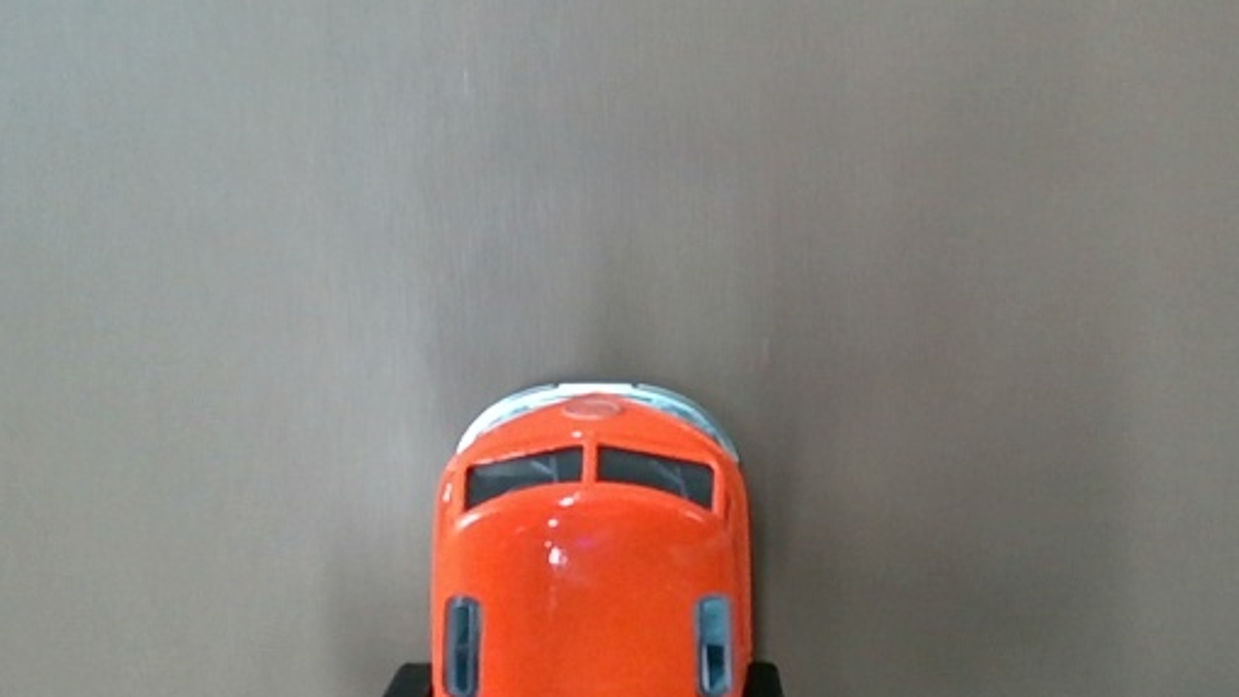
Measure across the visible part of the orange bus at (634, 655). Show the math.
Real span: about 4.6 cm
Opposite edges: (433, 655), (749, 655)
Apparent span = 749 - 433 = 316 px
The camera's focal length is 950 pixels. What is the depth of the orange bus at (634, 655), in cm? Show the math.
Distance = focal length * real span / apparent span = 950 * 4.6 / 316 = 13.8 cm
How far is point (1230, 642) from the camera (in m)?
0.17
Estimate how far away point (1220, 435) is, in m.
0.17
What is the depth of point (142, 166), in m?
0.17
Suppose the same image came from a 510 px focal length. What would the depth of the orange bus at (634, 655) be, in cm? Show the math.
Distance = focal length * real span / apparent span = 510 * 4.6 / 316 = 7.4 cm
